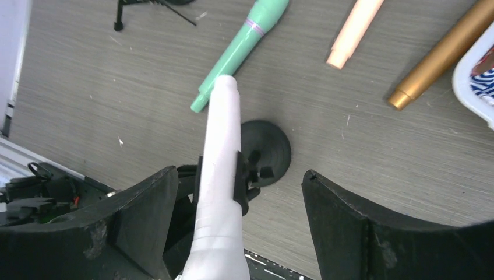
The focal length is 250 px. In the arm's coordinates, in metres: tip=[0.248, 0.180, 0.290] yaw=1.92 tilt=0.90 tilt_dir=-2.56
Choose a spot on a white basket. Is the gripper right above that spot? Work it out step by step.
White basket: pixel (474, 82)
Spot straight below the gripper: (289, 153)
Error right in the image ~ 0.213 m
Error up in the image ~ 0.084 m
Image right, in the arm's axes = (cos(yaw), sin(yaw)) = (cos(1.92), sin(1.92)) = (-0.342, 0.940)
Image up, in the arm's axes = (-sin(yaw), cos(yaw)) = (-0.940, -0.342)
Move = error right * image right + error up * image up = 0.213 * (-0.342, 0.940) + 0.084 * (-0.940, -0.342) = (-0.152, 0.171) m
Goal = tip + move = (0.248, 0.180) + (-0.152, 0.171) = (0.096, 0.351) m
Length of the move = sqrt((-0.152)**2 + 0.171**2) = 0.229 m
Lined up (within 0.02 m)? 0.229 >= 0.02, so no
